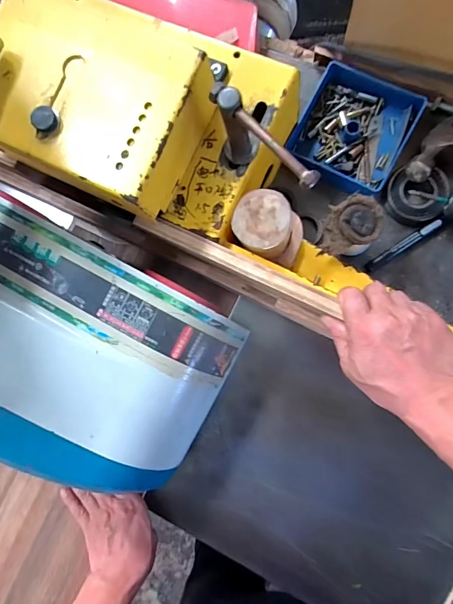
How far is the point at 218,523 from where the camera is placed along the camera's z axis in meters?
0.524

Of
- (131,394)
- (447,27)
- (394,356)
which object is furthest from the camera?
(447,27)

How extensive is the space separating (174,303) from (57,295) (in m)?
0.126

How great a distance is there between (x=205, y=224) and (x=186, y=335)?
4.72 inches

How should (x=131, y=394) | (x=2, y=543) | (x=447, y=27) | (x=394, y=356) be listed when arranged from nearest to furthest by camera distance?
1. (x=394, y=356)
2. (x=131, y=394)
3. (x=447, y=27)
4. (x=2, y=543)

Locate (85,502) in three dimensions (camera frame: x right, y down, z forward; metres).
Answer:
(-0.188, 0.268, 0.525)

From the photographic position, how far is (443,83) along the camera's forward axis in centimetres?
50.9

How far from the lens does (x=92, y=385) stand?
0.401 metres

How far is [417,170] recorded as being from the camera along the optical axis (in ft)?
1.591

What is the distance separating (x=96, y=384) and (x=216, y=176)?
0.252 m

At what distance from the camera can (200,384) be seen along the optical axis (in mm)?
436

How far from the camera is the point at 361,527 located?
50.2 centimetres

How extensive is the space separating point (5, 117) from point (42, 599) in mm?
612

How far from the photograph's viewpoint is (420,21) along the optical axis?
467mm

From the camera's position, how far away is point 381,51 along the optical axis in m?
0.505

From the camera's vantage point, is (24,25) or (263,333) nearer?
(24,25)

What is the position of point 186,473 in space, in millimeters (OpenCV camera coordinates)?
(-54, 234, 534)

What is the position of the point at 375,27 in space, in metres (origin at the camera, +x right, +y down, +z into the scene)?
(0.184, -0.341, 0.487)

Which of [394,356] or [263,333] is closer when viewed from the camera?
[394,356]

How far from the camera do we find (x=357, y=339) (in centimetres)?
36.6

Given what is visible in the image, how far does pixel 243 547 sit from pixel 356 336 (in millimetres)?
343

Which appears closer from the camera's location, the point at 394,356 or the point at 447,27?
the point at 394,356

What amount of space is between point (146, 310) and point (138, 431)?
12.7 centimetres
